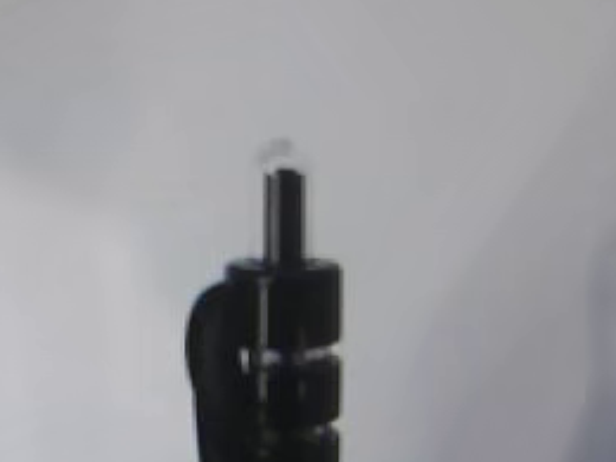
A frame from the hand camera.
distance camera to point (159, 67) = 18.6 cm.
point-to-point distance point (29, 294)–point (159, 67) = 4.2 cm.
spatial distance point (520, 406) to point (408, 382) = 1.8 cm.
